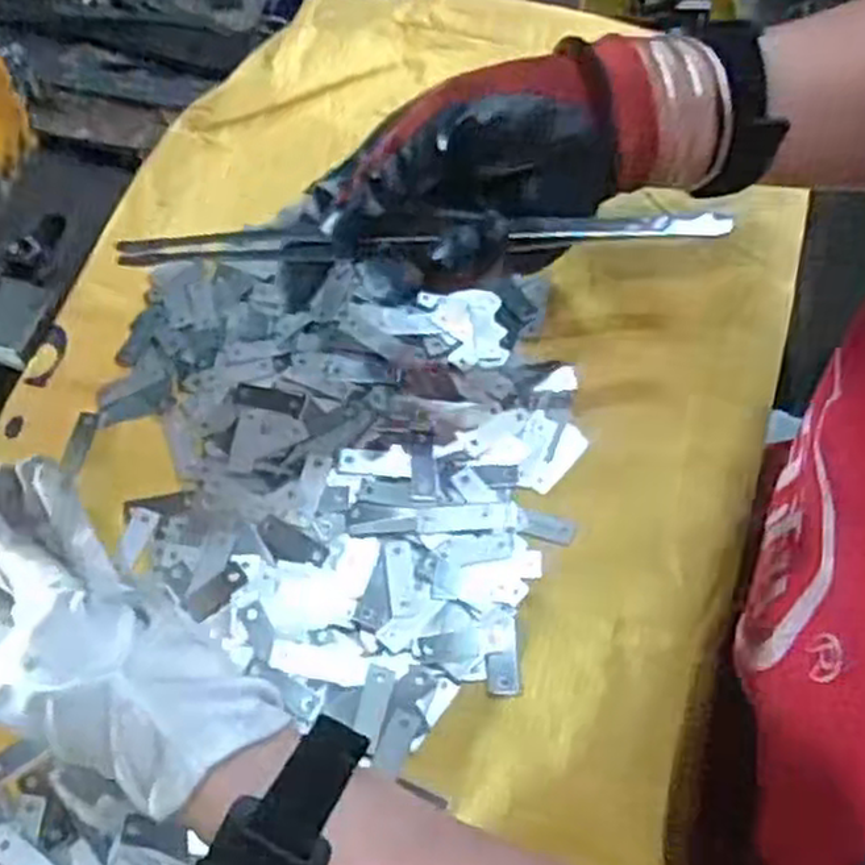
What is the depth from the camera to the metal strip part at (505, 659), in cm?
41.0
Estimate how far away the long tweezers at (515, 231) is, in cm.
39.3
